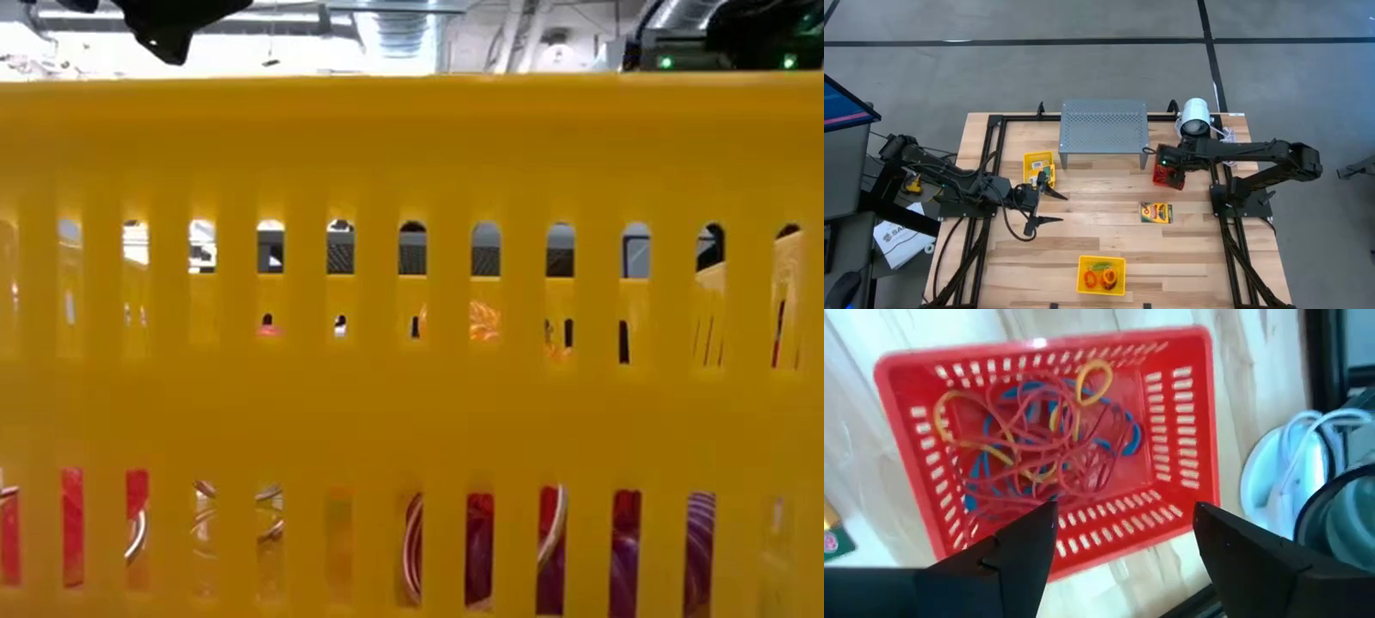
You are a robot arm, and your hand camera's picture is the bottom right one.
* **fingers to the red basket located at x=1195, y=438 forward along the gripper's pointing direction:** 70 mm
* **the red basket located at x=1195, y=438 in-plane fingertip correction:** Right: 47 mm / up: 11 mm
